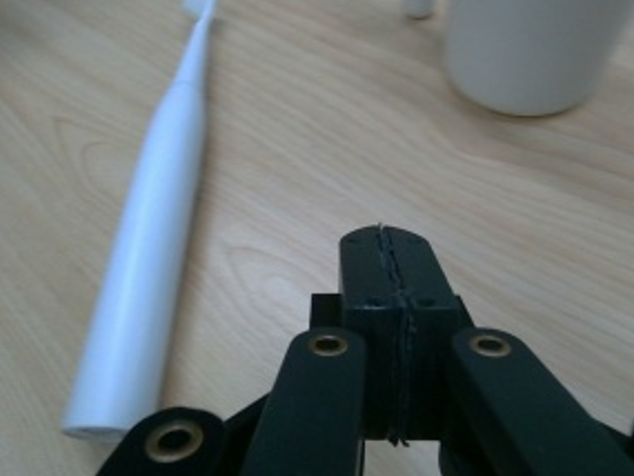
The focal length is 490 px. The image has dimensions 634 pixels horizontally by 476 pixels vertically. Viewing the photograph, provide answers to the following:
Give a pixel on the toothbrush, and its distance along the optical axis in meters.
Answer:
(150,254), 0.169 meters

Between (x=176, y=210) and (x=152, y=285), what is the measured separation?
3.1cm

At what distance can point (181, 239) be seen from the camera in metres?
0.181

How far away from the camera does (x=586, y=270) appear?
0.530 feet

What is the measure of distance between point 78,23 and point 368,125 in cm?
19.1

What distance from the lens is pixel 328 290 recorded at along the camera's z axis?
170 millimetres

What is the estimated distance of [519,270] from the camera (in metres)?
0.165

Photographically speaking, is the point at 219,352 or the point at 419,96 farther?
the point at 419,96

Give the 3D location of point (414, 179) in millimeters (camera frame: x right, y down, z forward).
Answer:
(39, -24, 192)

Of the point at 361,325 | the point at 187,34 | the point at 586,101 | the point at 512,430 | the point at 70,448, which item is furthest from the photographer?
the point at 187,34

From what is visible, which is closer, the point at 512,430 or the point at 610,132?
the point at 512,430

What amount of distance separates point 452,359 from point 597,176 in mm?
148

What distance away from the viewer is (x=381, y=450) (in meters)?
0.140

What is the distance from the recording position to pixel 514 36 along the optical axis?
0.172 meters

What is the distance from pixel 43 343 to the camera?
175mm

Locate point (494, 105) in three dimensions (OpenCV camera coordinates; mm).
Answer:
(76, -56, 202)

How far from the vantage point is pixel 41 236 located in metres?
0.201

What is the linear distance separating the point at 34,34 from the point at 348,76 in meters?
0.188
